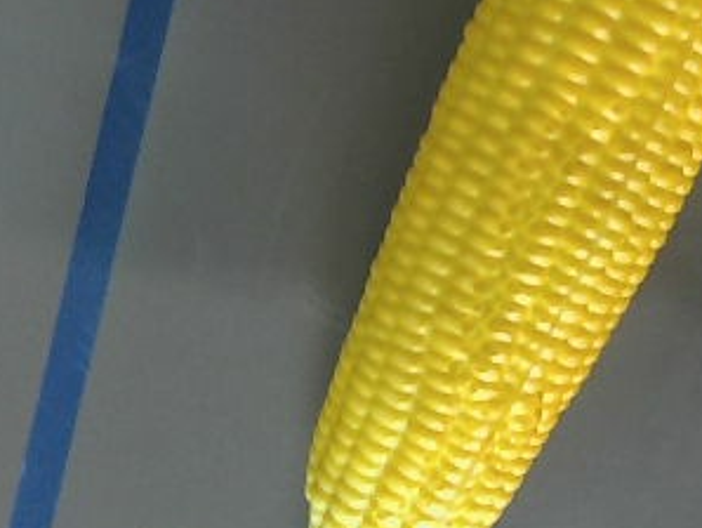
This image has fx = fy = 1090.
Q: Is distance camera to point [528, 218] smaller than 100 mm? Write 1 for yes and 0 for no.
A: 0
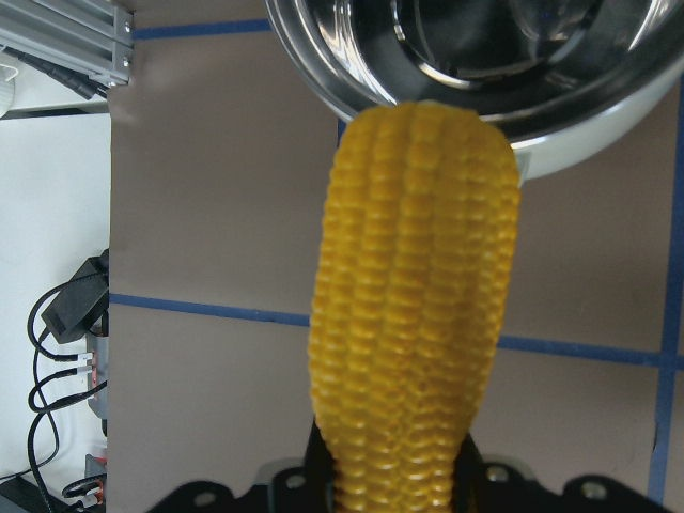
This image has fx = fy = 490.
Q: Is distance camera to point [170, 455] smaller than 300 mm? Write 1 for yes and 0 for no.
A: 0
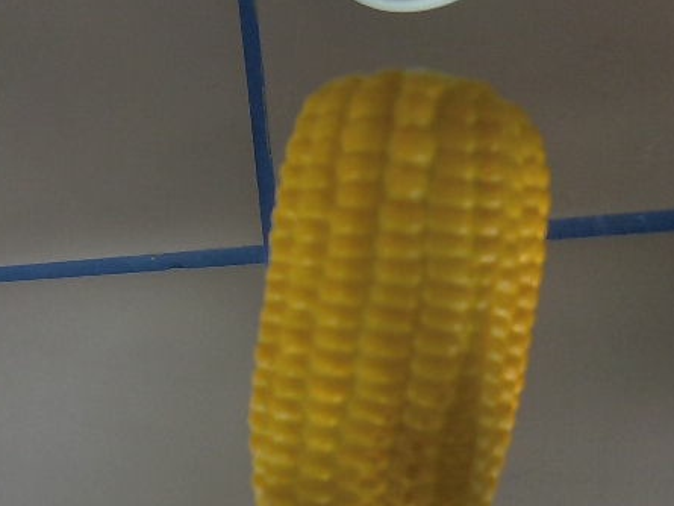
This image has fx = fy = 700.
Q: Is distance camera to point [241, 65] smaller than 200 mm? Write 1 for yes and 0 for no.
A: 0
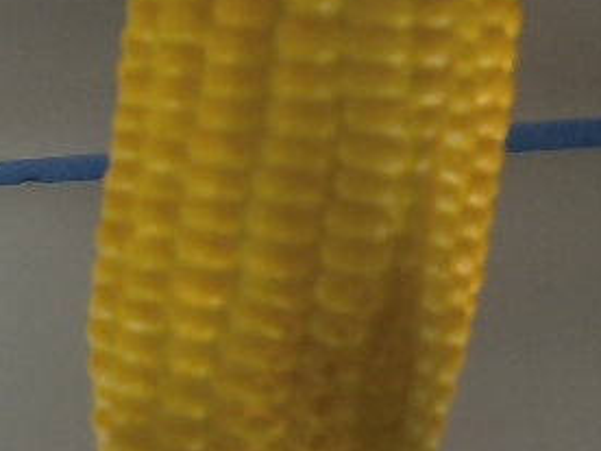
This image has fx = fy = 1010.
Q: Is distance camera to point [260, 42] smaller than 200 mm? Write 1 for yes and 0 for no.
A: 1
